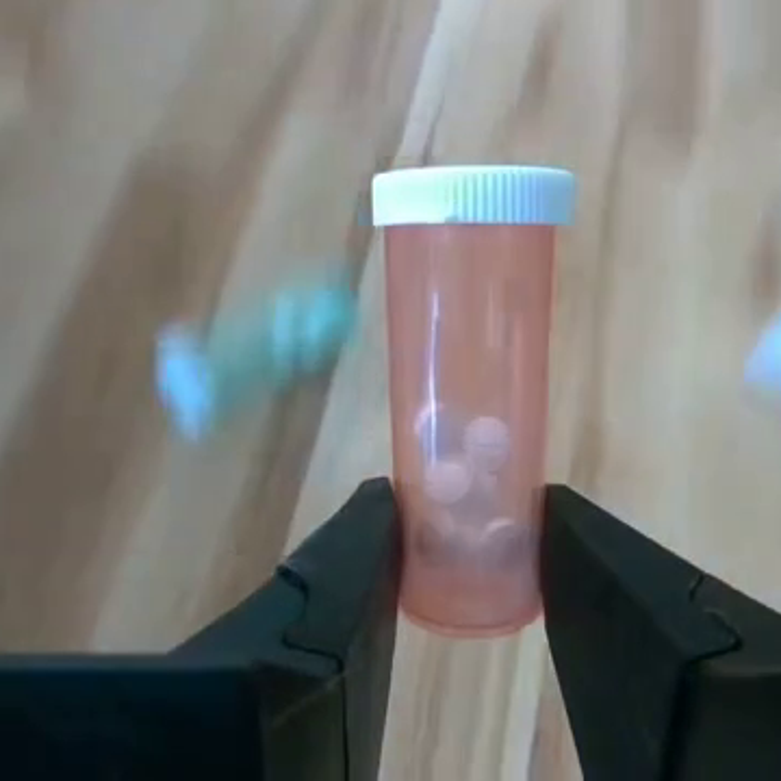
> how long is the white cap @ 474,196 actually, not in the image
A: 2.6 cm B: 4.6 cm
A
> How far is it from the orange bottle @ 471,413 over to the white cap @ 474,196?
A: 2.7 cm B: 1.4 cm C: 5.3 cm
A
